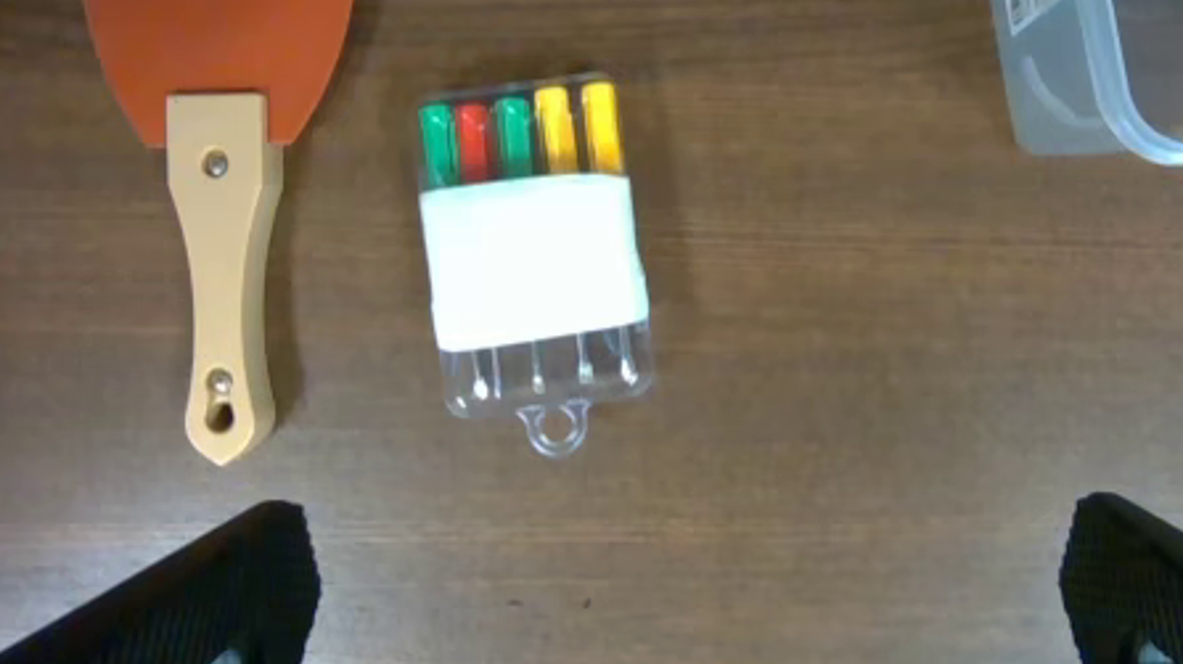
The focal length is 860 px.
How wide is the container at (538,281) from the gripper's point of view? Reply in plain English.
About 6.9 cm.
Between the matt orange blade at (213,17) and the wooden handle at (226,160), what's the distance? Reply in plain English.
I'd say 5.0 cm.
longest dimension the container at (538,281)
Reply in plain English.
Around 13.3 cm long.
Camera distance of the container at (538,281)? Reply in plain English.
The container at (538,281) sits about 28.2 cm away.
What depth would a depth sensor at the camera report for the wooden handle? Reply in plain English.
Somewhere near 29.8 cm.
